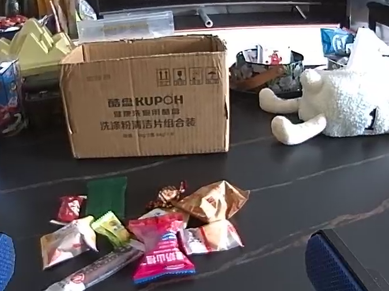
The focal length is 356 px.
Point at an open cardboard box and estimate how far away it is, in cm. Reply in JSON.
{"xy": [149, 97], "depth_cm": 48.2}
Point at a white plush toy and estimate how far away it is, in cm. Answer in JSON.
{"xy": [357, 103], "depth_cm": 50.2}
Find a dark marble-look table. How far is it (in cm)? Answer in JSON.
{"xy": [357, 224], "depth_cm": 35.2}
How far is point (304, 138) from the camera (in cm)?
52.3
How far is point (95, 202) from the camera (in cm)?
42.5
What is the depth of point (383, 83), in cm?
50.4
